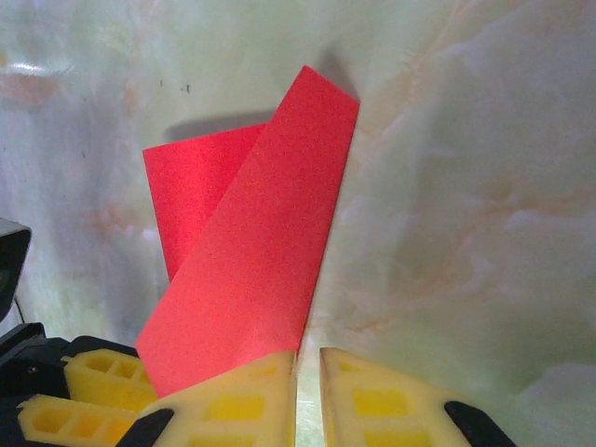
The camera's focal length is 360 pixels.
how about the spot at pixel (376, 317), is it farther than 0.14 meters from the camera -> No.
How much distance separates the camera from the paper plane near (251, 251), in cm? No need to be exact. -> ~10 centimeters.
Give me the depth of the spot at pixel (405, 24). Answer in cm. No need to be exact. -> ~7 centimeters.
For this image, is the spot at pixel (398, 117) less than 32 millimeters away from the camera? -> No.
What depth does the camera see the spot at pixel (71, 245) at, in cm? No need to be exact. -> ~24 centimeters.
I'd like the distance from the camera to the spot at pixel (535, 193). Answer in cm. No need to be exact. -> ~6 centimeters.
